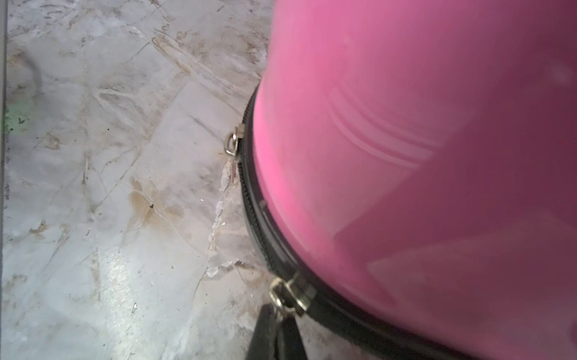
further back: the point at (57,54) or the point at (133,135)	the point at (57,54)
more remote of the point at (82,328) and the point at (87,76)	the point at (87,76)
the point at (108,277) camera distance	17.3 cm
farther one between the point at (49,18) and the point at (36,99)	the point at (49,18)
true distance the point at (49,18) to the point at (87,76)	12.0 cm
